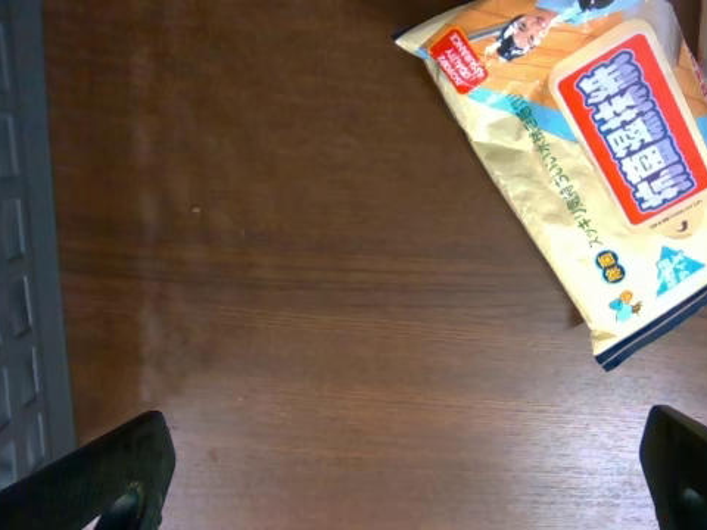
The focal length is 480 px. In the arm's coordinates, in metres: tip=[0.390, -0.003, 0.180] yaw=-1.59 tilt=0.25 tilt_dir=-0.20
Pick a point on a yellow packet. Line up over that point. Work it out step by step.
Yellow packet: pixel (572, 83)
Spot straight below the gripper: (394, 256)
Error right in the picture ≈ 0.085 m
Error up in the picture ≈ 0.093 m
Picture right, in the arm's axes = (cos(yaw), sin(yaw)) = (cos(-1.59), sin(-1.59)) = (-0.019, -1.000)
Picture up, in the arm's axes = (-sin(yaw), cos(yaw)) = (1.000, -0.019)
Move = error right × picture right + error up × picture up = 0.085 × (-0.019, -1.000) + 0.093 × (1.000, -0.019) = (0.091, -0.087) m
Target = tip + move = (0.390, -0.003) + (0.091, -0.087) = (0.481, -0.090) m
Length of the move = √(0.091² + (-0.087)²) = 0.126 m
Lined up before the move (within 0.02 m)? 0.126 ≥ 0.02, so no
